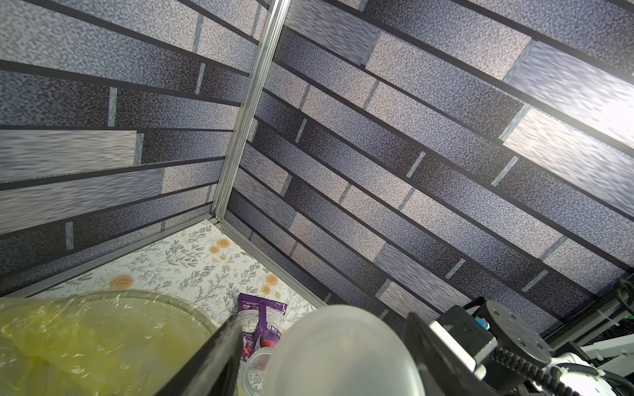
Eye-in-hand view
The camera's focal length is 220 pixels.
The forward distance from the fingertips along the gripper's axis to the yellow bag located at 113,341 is 3.3 inches.
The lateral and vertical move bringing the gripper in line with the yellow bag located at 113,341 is 8.7 inches left and 5.9 inches down.
